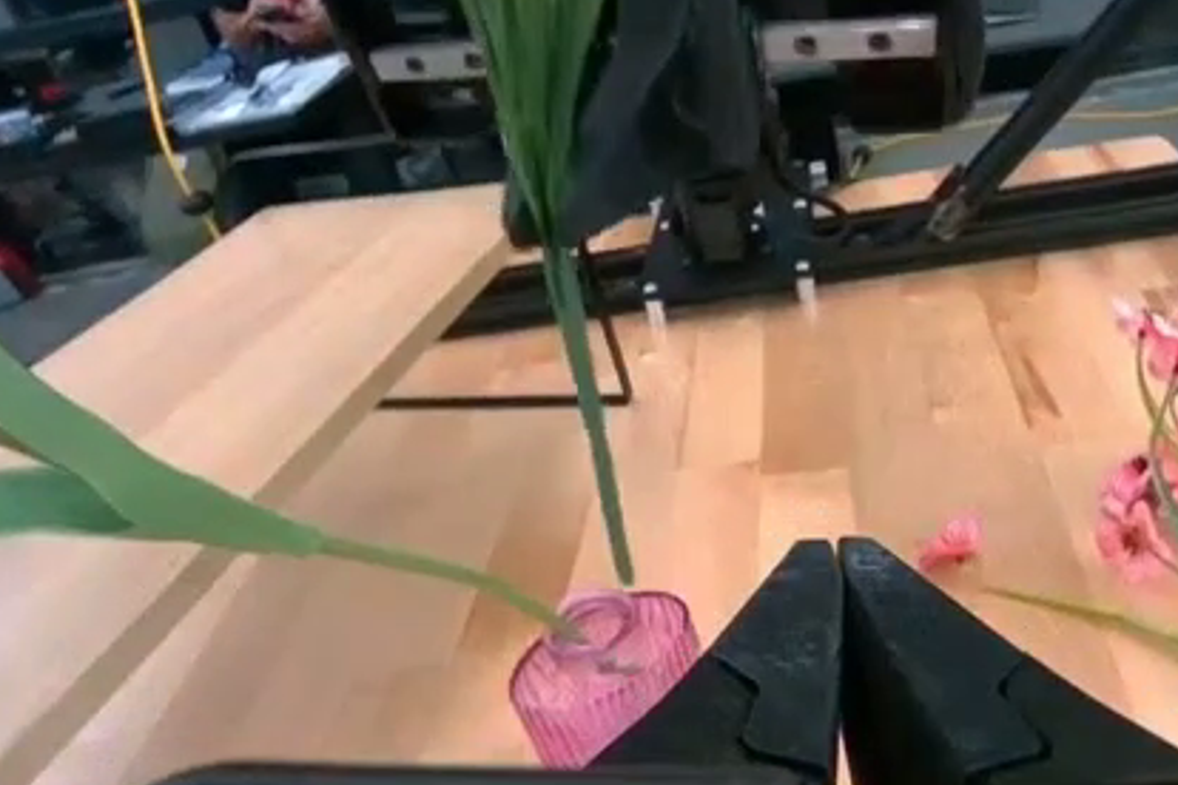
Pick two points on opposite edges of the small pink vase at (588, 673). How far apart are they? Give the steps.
Actual size ≈ 6.9 cm
Opposite edges: (524, 733), (672, 595)
Size in the image = √((672 − 524)² + (733 − 595)²) = 202 px
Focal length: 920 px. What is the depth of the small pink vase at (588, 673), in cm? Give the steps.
Depth = focal length × actual size / size in the image = 920 × 6.9 / 202 = 31.4 cm
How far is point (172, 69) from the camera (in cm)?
207.6
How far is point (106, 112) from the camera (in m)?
1.733
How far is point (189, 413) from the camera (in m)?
0.346
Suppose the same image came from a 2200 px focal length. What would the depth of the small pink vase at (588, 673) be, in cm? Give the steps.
Depth = focal length × actual size / size in the image = 2200 × 6.9 / 202 = 75.1 cm
